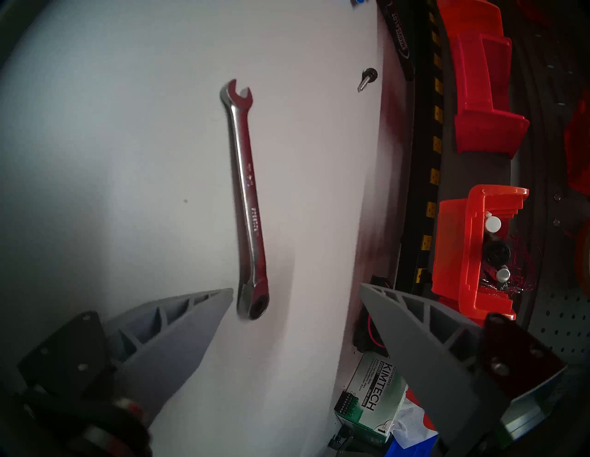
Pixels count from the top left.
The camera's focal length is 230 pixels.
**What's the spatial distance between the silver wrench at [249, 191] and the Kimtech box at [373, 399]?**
0.329 metres

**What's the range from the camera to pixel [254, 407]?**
0.144 metres

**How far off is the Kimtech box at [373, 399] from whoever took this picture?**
0.274 metres

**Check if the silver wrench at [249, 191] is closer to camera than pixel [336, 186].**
yes

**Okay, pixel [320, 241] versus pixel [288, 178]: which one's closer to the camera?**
pixel [288, 178]

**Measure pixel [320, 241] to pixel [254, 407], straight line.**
0.133 metres

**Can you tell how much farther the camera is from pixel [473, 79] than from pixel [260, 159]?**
0.050 metres

